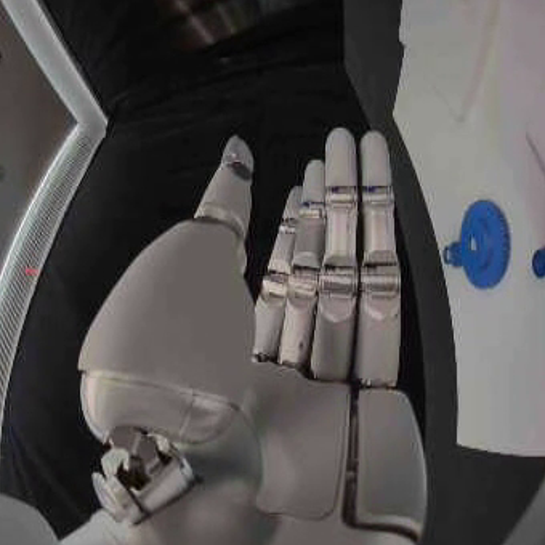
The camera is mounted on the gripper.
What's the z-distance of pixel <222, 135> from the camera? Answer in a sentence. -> That's 36.5 inches.
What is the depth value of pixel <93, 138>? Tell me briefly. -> About 41.0 inches from the camera.
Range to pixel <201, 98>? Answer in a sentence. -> The depth is 41.5 inches.
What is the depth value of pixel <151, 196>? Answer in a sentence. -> Pixel <151, 196> sits about 34.4 inches away.
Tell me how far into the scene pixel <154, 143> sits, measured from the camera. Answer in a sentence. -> Its depth is about 39.0 inches.
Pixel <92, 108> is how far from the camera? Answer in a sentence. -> The camera is 36.5 inches from pixel <92, 108>.
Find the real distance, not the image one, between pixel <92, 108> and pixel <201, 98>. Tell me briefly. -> roughly 30.9 inches
